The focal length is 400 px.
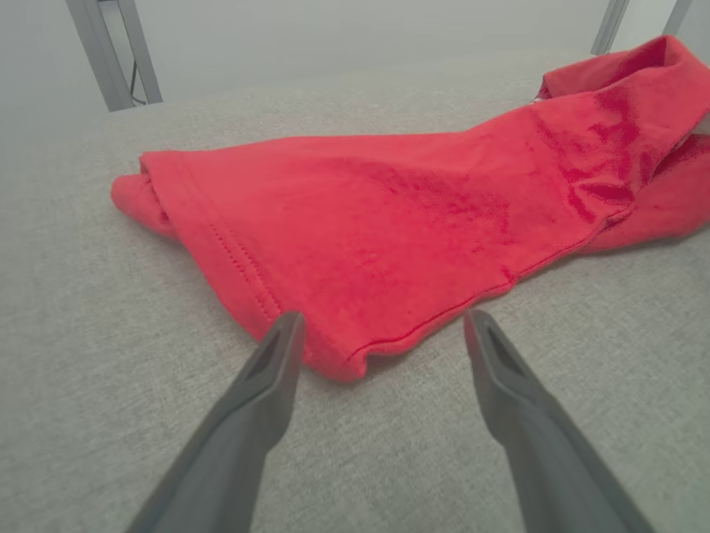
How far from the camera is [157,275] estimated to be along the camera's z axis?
172mm

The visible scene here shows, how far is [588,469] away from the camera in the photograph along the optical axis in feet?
0.181

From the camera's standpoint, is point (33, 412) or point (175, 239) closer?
point (33, 412)

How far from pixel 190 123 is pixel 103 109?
1.201 feet

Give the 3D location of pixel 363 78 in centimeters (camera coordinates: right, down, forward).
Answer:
(0.8, -17.0, 37.6)

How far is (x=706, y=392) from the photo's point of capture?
0.143m

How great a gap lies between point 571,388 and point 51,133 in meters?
0.340

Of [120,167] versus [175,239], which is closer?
[175,239]

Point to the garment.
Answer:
[400,210]

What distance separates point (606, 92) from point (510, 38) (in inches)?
28.94

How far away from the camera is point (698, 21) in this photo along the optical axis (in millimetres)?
750

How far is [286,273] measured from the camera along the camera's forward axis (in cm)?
14.7

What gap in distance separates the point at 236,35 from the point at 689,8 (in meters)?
0.881

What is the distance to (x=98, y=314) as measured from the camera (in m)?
0.157

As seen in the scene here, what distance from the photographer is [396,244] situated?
0.546ft

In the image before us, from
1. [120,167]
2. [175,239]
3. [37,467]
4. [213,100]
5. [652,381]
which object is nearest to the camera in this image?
[37,467]

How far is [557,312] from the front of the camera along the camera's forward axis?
164mm

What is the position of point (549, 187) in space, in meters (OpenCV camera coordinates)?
(0.094, -0.039, 0.189)
